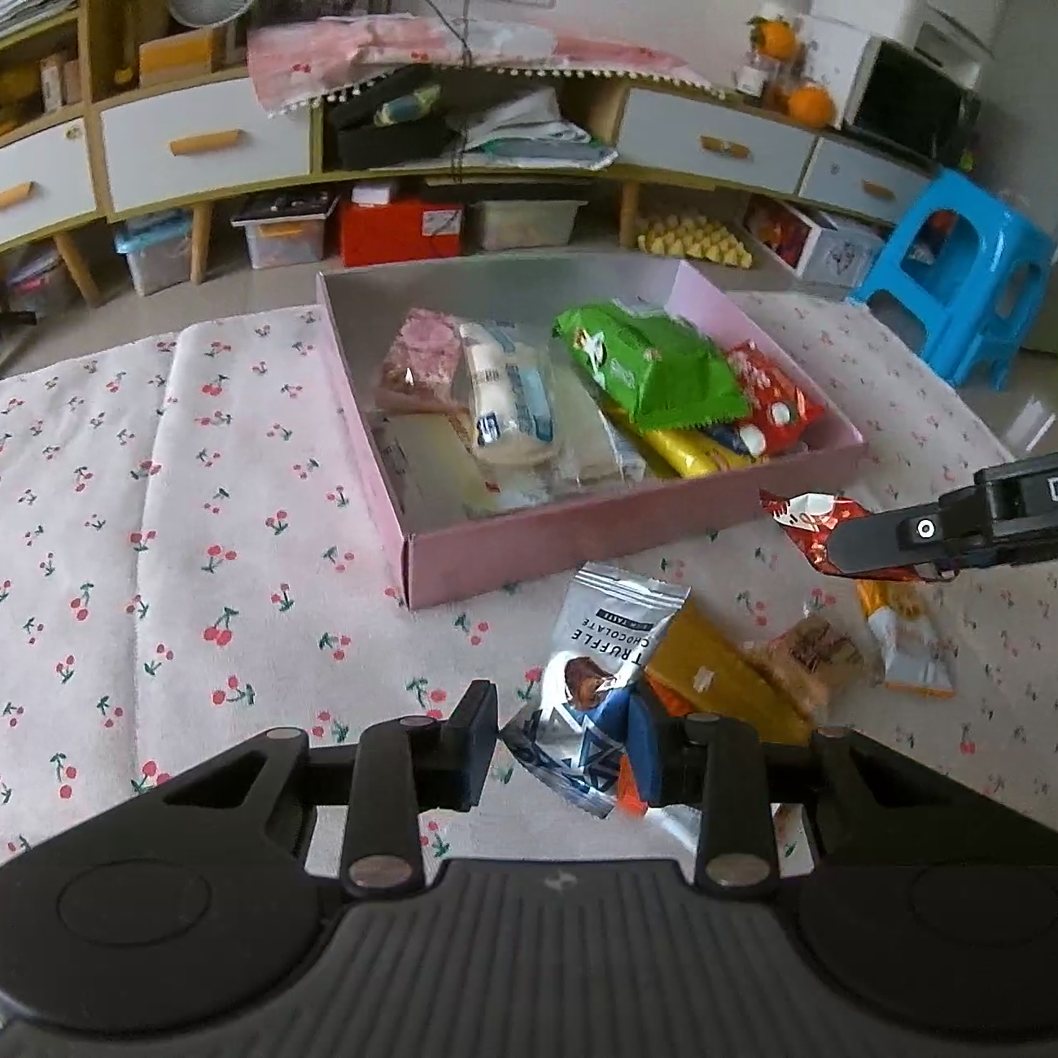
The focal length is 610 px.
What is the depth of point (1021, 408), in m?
1.242
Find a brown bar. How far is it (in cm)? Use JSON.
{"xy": [807, 651], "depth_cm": 22.6}
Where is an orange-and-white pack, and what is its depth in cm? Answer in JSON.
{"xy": [905, 635], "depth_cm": 25.4}
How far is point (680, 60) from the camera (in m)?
0.854
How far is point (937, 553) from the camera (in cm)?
14.9
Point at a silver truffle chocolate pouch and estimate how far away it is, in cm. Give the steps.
Position in the image: (604, 651)
Edges: (551, 785), (627, 571)
Size in pixels = sqrt((627 - 551)**2 + (785 - 571)**2) = 227 px
True size ~ 5.6 cm
Distance = focal length * true size / size in pixels = 610 * 5.6 / 227 = 15.0 cm
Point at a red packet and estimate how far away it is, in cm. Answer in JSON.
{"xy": [807, 521], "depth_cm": 20.5}
